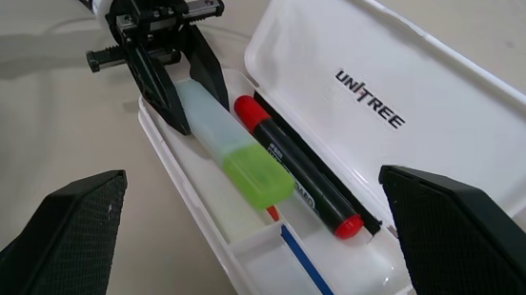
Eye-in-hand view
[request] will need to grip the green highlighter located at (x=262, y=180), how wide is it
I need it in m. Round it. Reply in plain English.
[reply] In reality, the green highlighter located at (x=262, y=180) is 0.03 m wide.
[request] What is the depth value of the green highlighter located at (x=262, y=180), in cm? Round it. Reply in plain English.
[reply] The camera sees the green highlighter located at (x=262, y=180) at a depth of 22 cm.
